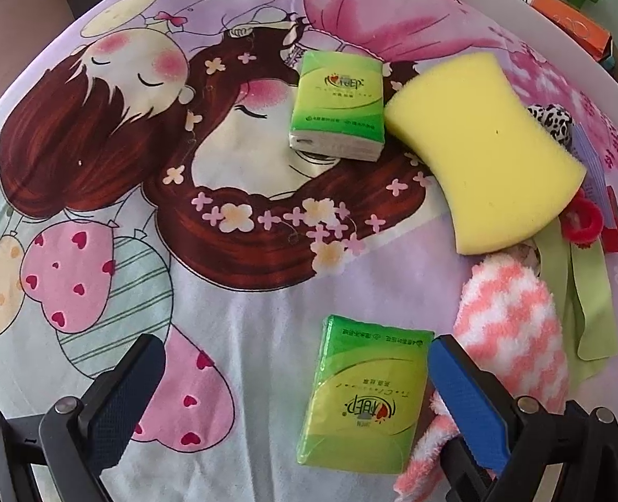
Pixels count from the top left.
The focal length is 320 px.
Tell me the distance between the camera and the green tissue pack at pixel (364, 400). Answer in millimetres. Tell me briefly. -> 115 mm or so.
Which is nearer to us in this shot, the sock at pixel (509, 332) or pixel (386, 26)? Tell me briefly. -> Looks like the sock at pixel (509, 332).
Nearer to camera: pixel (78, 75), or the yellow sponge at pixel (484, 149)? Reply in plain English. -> The yellow sponge at pixel (484, 149), by the look of it.
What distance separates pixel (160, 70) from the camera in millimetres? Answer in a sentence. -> It's 162 mm away.
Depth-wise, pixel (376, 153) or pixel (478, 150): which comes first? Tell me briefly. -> pixel (478, 150)
